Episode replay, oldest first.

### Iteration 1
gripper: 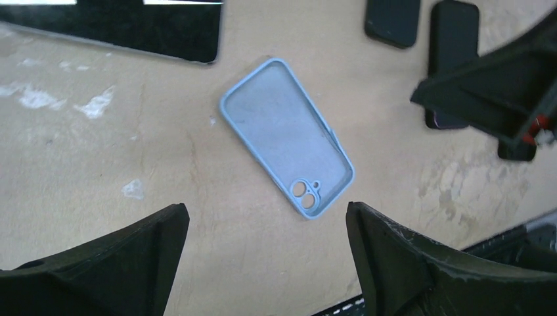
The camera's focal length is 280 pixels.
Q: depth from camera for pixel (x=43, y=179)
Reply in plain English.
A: Close to 203 mm.

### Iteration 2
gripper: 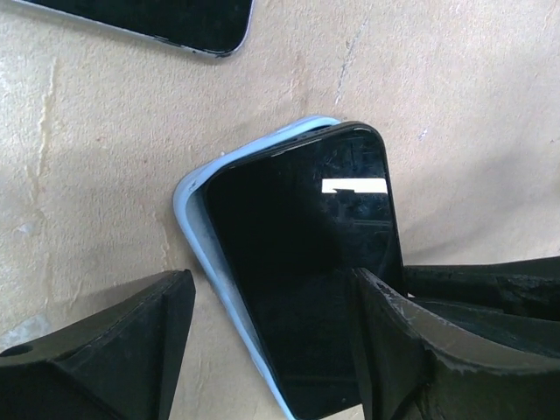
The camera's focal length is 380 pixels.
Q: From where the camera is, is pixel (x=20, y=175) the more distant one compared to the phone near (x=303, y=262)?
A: no
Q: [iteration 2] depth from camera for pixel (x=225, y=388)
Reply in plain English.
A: Pixel (x=225, y=388) sits about 180 mm away.
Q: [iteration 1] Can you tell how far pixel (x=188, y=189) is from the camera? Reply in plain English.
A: Somewhere near 245 mm.
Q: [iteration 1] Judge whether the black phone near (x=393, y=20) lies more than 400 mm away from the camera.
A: no
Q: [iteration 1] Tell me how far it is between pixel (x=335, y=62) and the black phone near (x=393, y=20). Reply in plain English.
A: roughly 82 mm
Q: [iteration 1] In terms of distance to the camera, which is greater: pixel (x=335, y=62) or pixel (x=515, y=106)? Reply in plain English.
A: That's pixel (x=335, y=62).
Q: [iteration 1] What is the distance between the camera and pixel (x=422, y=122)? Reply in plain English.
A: Roughly 344 mm.
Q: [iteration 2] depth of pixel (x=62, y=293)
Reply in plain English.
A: The camera is 134 mm from pixel (x=62, y=293).
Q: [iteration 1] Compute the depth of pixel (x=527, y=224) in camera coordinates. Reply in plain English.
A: Somewhere near 467 mm.
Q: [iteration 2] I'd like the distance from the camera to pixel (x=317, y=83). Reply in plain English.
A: Roughly 152 mm.
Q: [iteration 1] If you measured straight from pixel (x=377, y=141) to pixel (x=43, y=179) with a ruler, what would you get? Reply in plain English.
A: Best guess: 307 mm.
